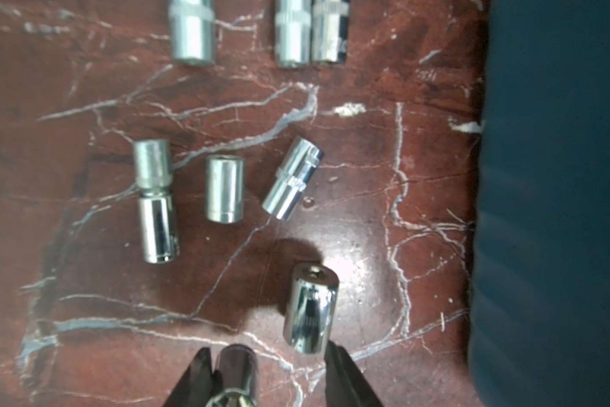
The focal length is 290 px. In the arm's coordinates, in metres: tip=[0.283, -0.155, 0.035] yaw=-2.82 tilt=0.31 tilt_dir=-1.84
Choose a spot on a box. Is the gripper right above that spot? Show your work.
Box: pixel (575, 206)
Where the gripper would land: (261, 317)
Offset right in the image ≈ 0.072 m
Offset up in the image ≈ 0.051 m
Image right, in the arm's axes = (cos(yaw), sin(yaw)) = (cos(-2.82), sin(-2.82)) = (-0.949, -0.316)
Image up, in the arm's axes = (-sin(yaw), cos(yaw)) = (0.316, -0.949)
Move = offset right * image right + offset up * image up = 0.072 * (-0.949, -0.316) + 0.051 * (0.316, -0.949) = (-0.052, -0.071) m
Target = tip + move = (0.283, -0.155) + (-0.052, -0.071) = (0.231, -0.226) m
Distance to move = sqrt((-0.052)^2 + (-0.071)^2) = 0.088 m
Lined up (within 0.02 m)? 0.088 >= 0.02, so no
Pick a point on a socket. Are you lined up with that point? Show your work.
Socket: pixel (233, 393)
Where the gripper would land: (261, 317)
Offset right in the image ≈ -0.013 m
Offset up in the image ≈ -0.002 m
Image right, in the arm's axes = (cos(yaw), sin(yaw)) = (cos(-2.82), sin(-2.82)) = (-0.949, -0.316)
Image up, in the arm's axes = (-sin(yaw), cos(yaw)) = (0.316, -0.949)
Move = offset right * image right + offset up * image up = -0.013 * (-0.949, -0.316) + (-0.002) * (0.316, -0.949) = (0.012, 0.006) m
Target = tip + move = (0.283, -0.155) + (0.012, 0.006) = (0.295, -0.149) m
Distance to move = sqrt(0.012^2 + 0.006^2) = 0.013 m
Lined up (within 0.02 m)? 0.013 < 0.02, so yes
